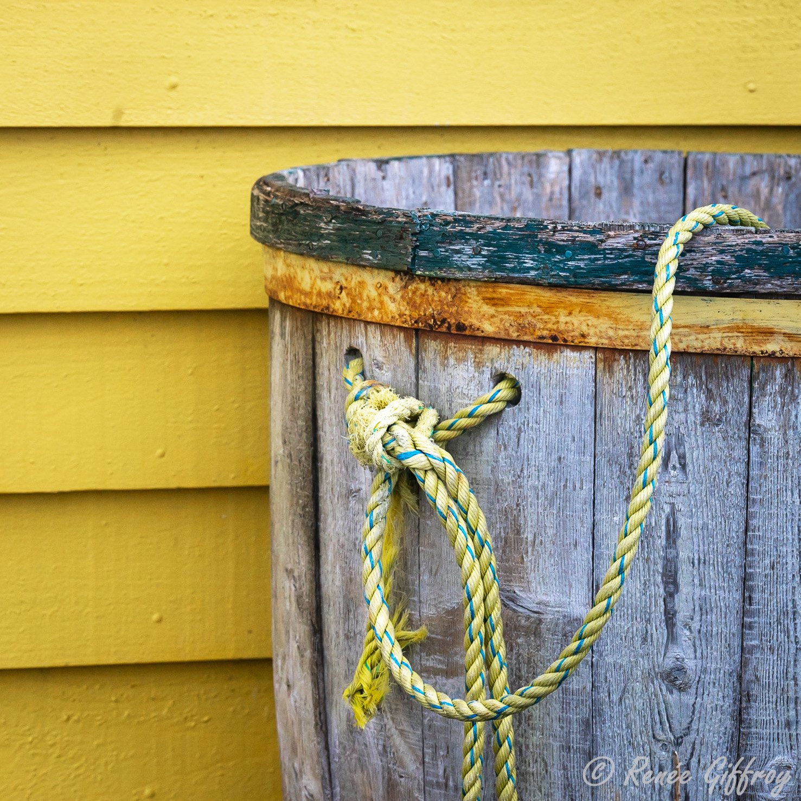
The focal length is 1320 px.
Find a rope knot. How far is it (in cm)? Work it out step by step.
Pixel: (379, 421)
Edges: (348, 397), (413, 446)
Size in the image = √((413 - 348)² + (446 - 397)²) = 81 px
Real size ≈ 5.0 cm
Depth = focal length × real size / size in the image = 1320 × 5.0 / 81 = 81.5 cm
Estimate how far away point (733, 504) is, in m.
0.786
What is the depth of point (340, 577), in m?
0.905
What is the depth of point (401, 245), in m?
0.807
